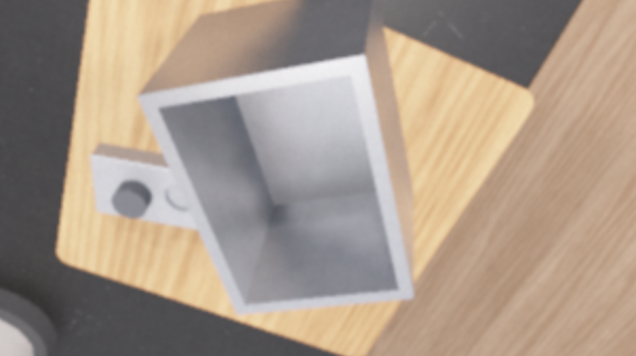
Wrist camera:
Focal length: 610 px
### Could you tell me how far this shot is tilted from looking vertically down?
35°

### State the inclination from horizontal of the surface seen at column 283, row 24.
90°

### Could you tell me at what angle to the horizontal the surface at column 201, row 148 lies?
90°

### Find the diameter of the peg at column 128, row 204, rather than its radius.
2 centimetres

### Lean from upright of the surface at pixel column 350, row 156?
90°

